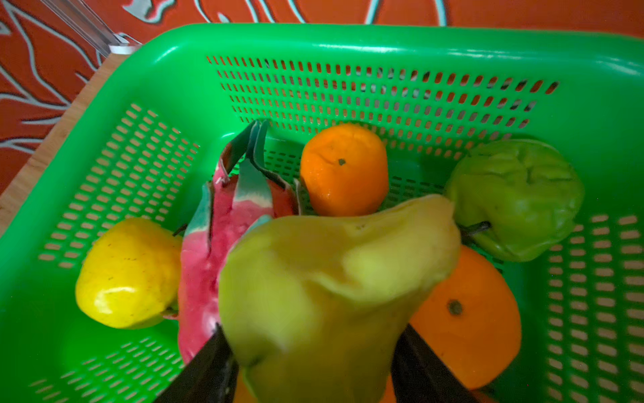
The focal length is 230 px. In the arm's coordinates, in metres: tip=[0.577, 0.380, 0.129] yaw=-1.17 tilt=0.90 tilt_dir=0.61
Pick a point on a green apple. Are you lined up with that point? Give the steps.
Green apple: at (516, 199)
Where the gripper would land if lowered vertically: (311, 323)
Gap right in the image ~ 0.105 m
Gap up in the image ~ 0.053 m
Image right, in the arm's axes = (cos(yaw), sin(yaw)) = (cos(-1.17), sin(-1.17)) = (0.390, -0.921)
Image up, in the arm's axes = (-sin(yaw), cos(yaw)) = (0.921, 0.390)
Move = gap right * image right + gap up * image up = 0.105 * (0.390, -0.921) + 0.053 * (0.921, 0.390) = (0.090, -0.076) m
Goal = tip + move = (0.577, 0.380) + (0.090, -0.076) = (0.667, 0.304) m
Length of the move = sqrt(0.090**2 + (-0.076)**2) = 0.118 m
Lined up (within 0.02 m)? 0.118 >= 0.02, so no
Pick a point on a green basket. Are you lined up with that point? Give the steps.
Green basket: at (348, 38)
Where the gripper would land if lowered vertically: (311, 323)
Gap right in the image ~ 0.026 m
Gap up in the image ~ 0.154 m
Image right, in the arm's axes = (cos(yaw), sin(yaw)) = (cos(-1.17), sin(-1.17)) = (0.390, -0.921)
Image up, in the arm's axes = (-sin(yaw), cos(yaw)) = (0.921, 0.390)
Move = gap right * image right + gap up * image up = 0.026 * (0.390, -0.921) + 0.154 * (0.921, 0.390) = (0.152, 0.036) m
Goal = tip + move = (0.577, 0.380) + (0.152, 0.036) = (0.729, 0.416) m
Length of the move = sqrt(0.152**2 + 0.036**2) = 0.156 m
Lined up (within 0.02 m)? 0.156 >= 0.02, so no
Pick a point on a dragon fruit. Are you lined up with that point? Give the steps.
Dragon fruit: at (215, 244)
Where the gripper would land if lowered vertically: (311, 323)
Gap right in the image ~ -0.059 m
Gap up in the image ~ 0.036 m
Image right, in the arm's axes = (cos(yaw), sin(yaw)) = (cos(-1.17), sin(-1.17)) = (0.390, -0.921)
Image up, in the arm's axes = (-sin(yaw), cos(yaw)) = (0.921, 0.390)
Move = gap right * image right + gap up * image up = -0.059 * (0.390, -0.921) + 0.036 * (0.921, 0.390) = (0.010, 0.068) m
Goal = tip + move = (0.577, 0.380) + (0.010, 0.068) = (0.587, 0.448) m
Length of the move = sqrt(0.010**2 + 0.068**2) = 0.069 m
Lined up (within 0.02 m)? 0.069 >= 0.02, so no
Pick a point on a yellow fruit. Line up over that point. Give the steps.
Yellow fruit: at (126, 275)
Where the gripper would land if lowered vertically: (311, 323)
Gap right in the image ~ -0.138 m
Gap up in the image ~ 0.024 m
Image right, in the arm's axes = (cos(yaw), sin(yaw)) = (cos(-1.17), sin(-1.17)) = (0.390, -0.921)
Image up, in the arm's axes = (-sin(yaw), cos(yaw)) = (0.921, 0.390)
Move = gap right * image right + gap up * image up = -0.138 * (0.390, -0.921) + 0.024 * (0.921, 0.390) = (-0.032, 0.136) m
Goal = tip + move = (0.577, 0.380) + (-0.032, 0.136) = (0.545, 0.516) m
Length of the move = sqrt((-0.032)**2 + 0.136**2) = 0.140 m
Lined up to begin with (within 0.02 m)? 0.140 >= 0.02, so no
